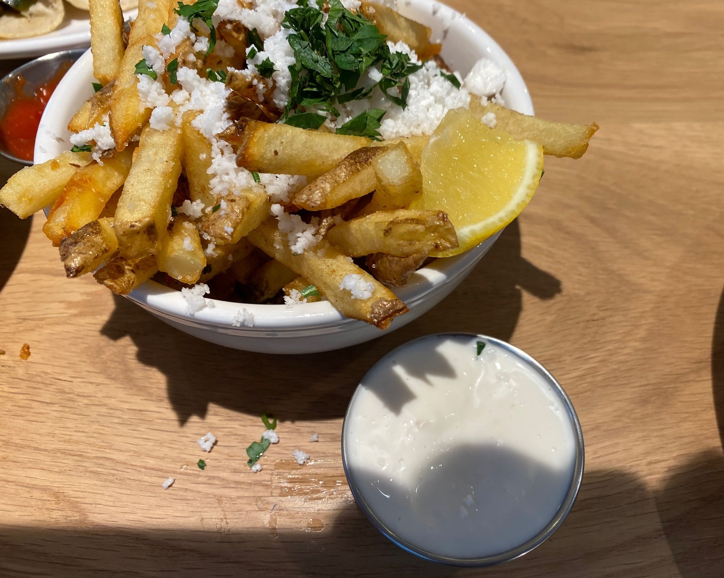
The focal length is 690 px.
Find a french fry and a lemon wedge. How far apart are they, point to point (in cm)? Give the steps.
French fry: at (331, 276), depth: about 16.5 cm
Lemon wedge: at (477, 176), depth: about 17.8 cm
Difference in the image plane: about 4.5 cm
Depth difference = 17.8 - 16.5 = 1.3 cm
Straight-line distance = sqrt(difference in the image plane^2 + depth difference^2) = sqrt(4.5^2 + 1.3^2) = 4.7 cm
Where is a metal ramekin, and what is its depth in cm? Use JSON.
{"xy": [537, 536], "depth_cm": 18.5}
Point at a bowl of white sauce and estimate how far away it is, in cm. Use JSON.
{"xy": [463, 448], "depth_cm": 19.9}
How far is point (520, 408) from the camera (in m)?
0.204
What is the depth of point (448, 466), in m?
0.197
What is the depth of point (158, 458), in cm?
20.4
